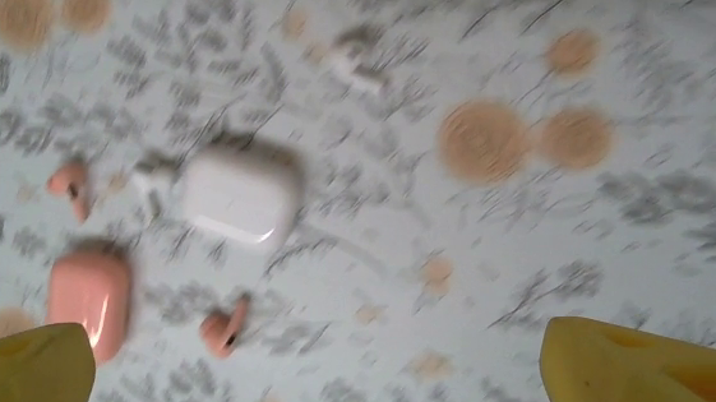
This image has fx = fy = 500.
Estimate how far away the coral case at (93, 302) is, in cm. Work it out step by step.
Physical size ≈ 4.5 cm
Edges: (47, 298), (131, 306)
Apparent size = sqrt((131 - 47)^2 + (306 - 298)^2) = 84 px
Depth = focal length * physical size / apparent size = 500 * 4.5 / 84 = 26.8 cm
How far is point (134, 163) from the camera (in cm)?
27.4
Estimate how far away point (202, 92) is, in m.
0.26
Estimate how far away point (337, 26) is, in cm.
24.5
